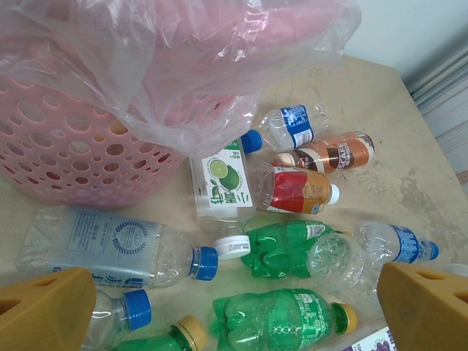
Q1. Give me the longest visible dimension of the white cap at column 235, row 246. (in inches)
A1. 1.4

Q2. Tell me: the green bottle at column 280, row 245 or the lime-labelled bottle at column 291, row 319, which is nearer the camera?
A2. lime-labelled bottle

